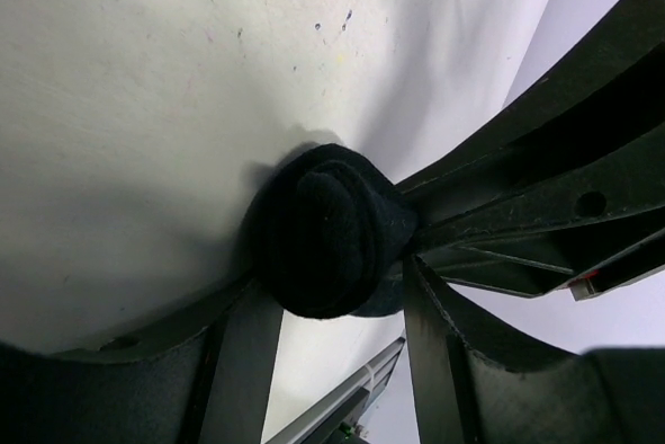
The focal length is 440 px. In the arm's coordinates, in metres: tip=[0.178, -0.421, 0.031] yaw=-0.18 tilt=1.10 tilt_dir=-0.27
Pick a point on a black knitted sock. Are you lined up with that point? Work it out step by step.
Black knitted sock: pixel (331, 223)
Spot straight below the gripper: (340, 261)
Gap right in the image ≈ -0.006 m
Gap up in the image ≈ 0.034 m
Image right, in the arm's axes = (cos(yaw), sin(yaw)) = (cos(-0.18), sin(-0.18)) = (0.984, -0.179)
Image up, in the arm's axes = (-sin(yaw), cos(yaw)) = (0.179, 0.984)
Move = gap right · image right + gap up · image up = -0.006 · (0.984, -0.179) + 0.034 · (0.179, 0.984) = (0.000, 0.035) m
Goal = tip + move = (0.178, -0.421) + (0.000, 0.035) = (0.178, -0.386) m
Length of the move = √(0.000² + 0.035²) = 0.035 m
Lined up (within 0.02 m)? 0.035 ≥ 0.02, so no
